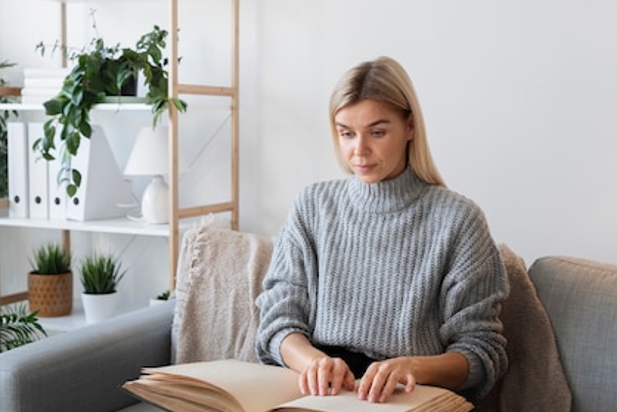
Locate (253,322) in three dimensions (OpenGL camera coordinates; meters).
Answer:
(-0.12, -0.25, -2.00)

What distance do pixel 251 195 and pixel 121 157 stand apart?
0.49 m

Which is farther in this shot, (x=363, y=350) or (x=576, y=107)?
(x=576, y=107)

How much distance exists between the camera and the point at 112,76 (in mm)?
2745

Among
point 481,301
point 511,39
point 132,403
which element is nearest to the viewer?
point 481,301

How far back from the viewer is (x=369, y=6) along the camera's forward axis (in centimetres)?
260

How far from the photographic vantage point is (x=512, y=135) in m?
2.45

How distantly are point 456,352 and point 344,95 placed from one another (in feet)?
1.67

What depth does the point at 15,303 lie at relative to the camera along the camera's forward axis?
3.23 meters

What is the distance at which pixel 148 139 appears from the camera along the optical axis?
2729 mm

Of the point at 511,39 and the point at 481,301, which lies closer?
the point at 481,301

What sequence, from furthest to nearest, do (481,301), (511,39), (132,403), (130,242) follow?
(130,242) > (511,39) > (132,403) > (481,301)

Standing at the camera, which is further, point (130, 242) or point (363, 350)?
point (130, 242)

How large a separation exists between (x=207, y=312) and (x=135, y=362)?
19 cm

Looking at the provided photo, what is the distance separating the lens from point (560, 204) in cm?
240

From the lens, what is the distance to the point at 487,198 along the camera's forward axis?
250cm

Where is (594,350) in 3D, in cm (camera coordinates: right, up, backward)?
(54, -27, -173)

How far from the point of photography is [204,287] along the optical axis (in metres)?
2.08

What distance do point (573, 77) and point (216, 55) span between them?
1.08 meters

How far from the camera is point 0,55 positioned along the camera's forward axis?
3.24 meters

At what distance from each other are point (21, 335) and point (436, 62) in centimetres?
129

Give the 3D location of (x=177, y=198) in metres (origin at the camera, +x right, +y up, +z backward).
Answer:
(-0.37, 0.02, -2.68)

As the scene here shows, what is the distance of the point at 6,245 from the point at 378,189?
1989 millimetres
